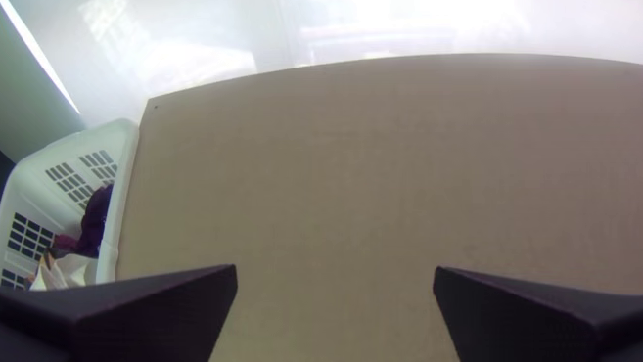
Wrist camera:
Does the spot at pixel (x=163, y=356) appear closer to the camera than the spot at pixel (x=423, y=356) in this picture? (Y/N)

Y

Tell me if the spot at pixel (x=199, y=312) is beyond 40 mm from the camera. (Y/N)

Y

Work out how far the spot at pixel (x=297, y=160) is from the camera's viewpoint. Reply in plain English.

Estimated at 406 mm.

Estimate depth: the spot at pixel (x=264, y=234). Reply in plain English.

361 mm from the camera.

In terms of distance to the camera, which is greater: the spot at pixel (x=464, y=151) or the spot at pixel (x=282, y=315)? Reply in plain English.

the spot at pixel (x=464, y=151)

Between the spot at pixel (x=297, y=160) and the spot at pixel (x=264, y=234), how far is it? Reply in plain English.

Straight line: 99 mm.

